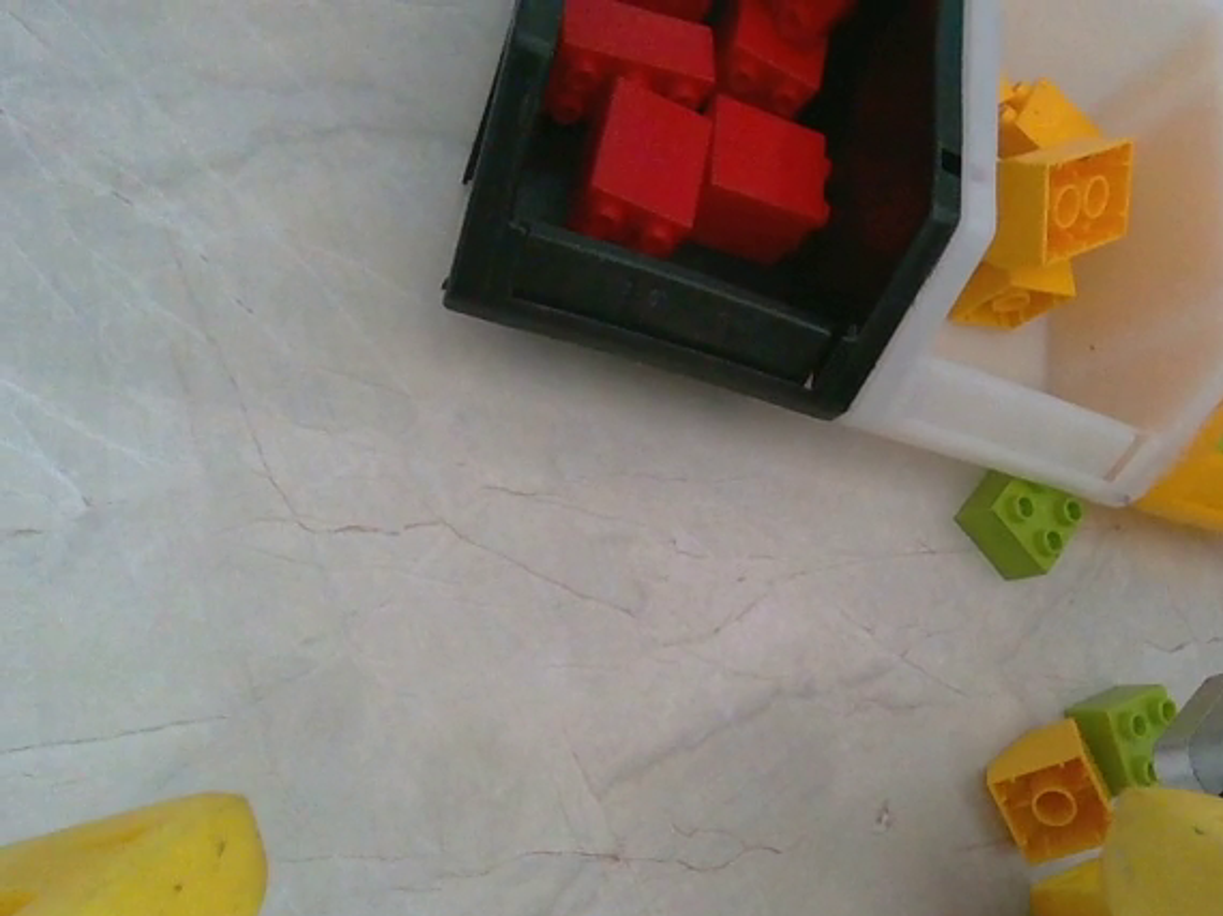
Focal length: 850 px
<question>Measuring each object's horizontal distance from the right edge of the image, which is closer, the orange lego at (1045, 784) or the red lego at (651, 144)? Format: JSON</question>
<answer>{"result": "the orange lego"}</answer>
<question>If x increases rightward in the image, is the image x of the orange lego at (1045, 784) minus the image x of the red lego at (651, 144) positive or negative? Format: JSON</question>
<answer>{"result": "positive"}</answer>
